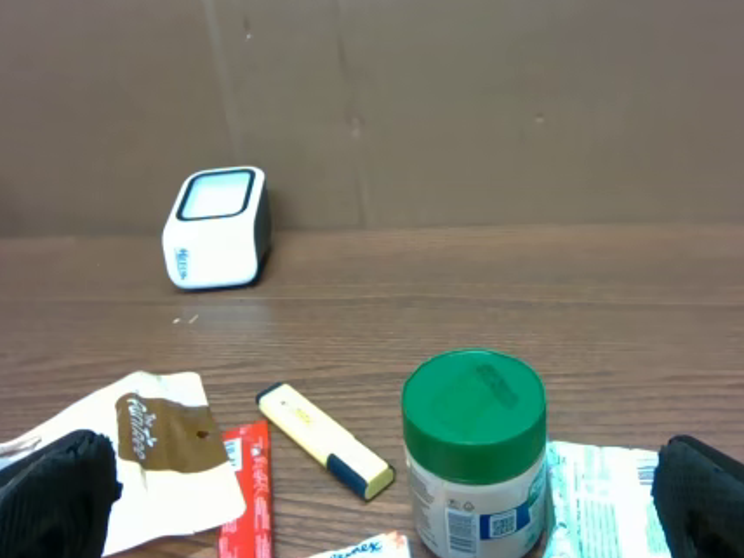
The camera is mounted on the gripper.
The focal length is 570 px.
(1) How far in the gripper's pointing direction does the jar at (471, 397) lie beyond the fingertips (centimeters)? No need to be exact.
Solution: Projected onto the approach axis, the distance from the fingertips to the jar at (471, 397) comes to 13 cm.
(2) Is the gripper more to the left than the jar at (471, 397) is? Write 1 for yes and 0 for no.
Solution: 1
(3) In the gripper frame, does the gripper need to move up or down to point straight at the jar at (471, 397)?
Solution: To aim directly at the jar at (471, 397), the end effector must shift, in its own frame, down.
